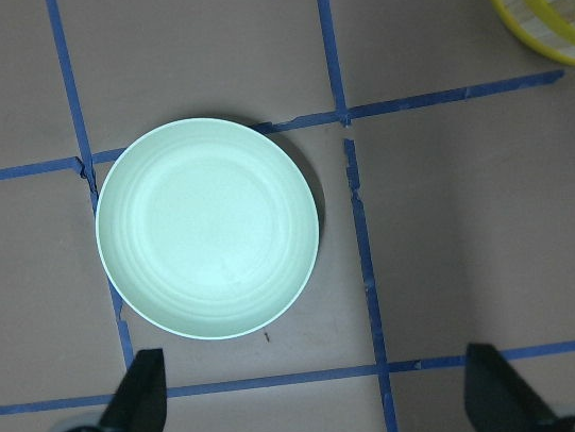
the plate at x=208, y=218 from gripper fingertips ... 305 millimeters
